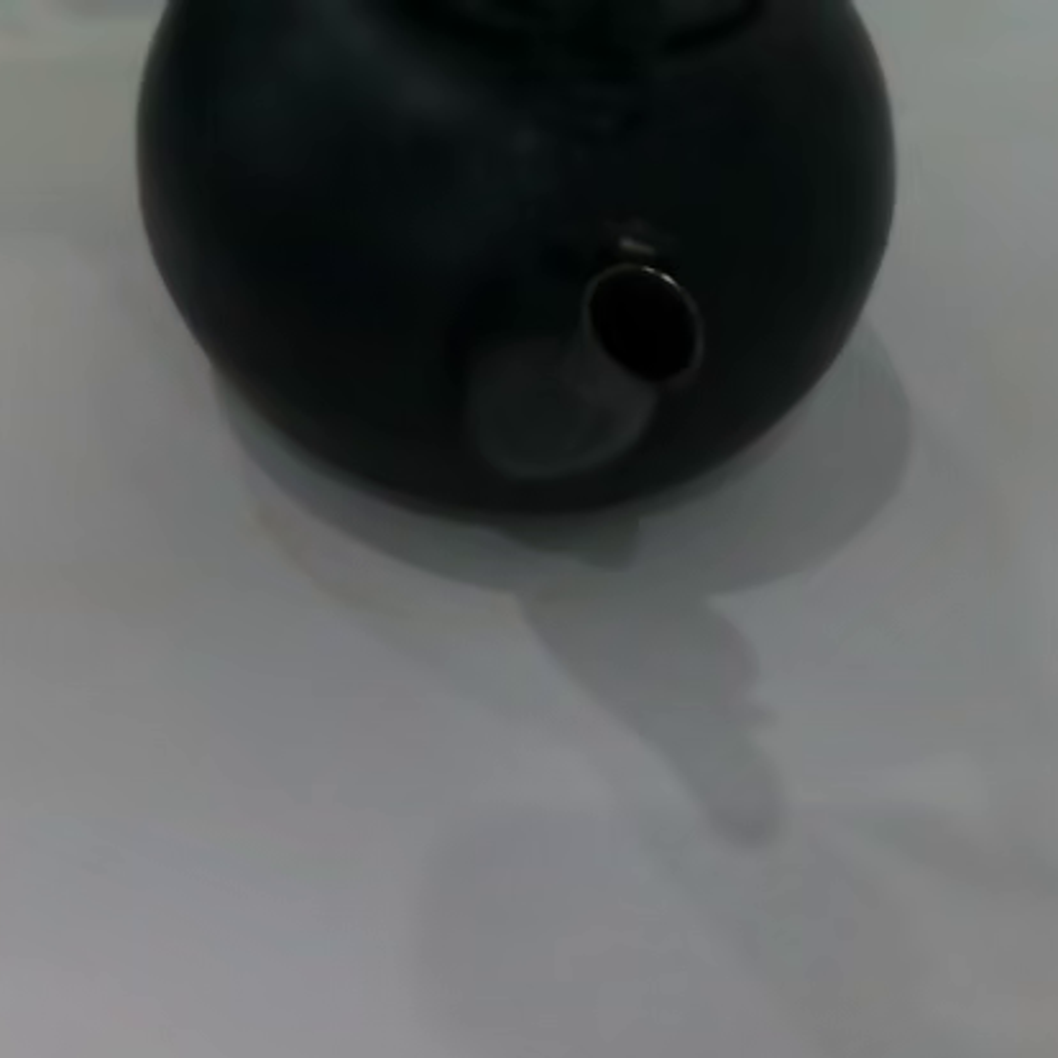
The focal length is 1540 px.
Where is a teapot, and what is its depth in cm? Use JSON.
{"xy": [399, 231], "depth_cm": 22.6}
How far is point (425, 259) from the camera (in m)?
0.225
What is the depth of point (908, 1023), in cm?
22.3
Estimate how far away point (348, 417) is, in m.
0.247
